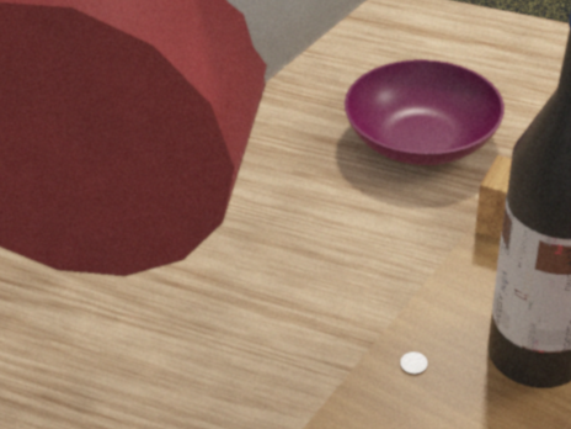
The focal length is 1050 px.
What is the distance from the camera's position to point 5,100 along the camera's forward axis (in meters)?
0.271

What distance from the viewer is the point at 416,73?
40.51 inches

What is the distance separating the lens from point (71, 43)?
0.839 ft

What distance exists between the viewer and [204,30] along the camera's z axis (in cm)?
27.2

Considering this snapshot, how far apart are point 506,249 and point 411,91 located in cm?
35.3

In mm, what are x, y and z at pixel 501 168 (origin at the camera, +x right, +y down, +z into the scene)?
(181, -39, 874)

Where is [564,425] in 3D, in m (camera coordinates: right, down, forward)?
(0.199, 0.151, 0.738)

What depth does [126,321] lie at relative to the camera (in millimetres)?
838

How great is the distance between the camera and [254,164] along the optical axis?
978 millimetres

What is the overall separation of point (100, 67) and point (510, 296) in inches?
20.30

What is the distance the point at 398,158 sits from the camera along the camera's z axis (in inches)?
36.75

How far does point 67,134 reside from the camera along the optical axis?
275 mm
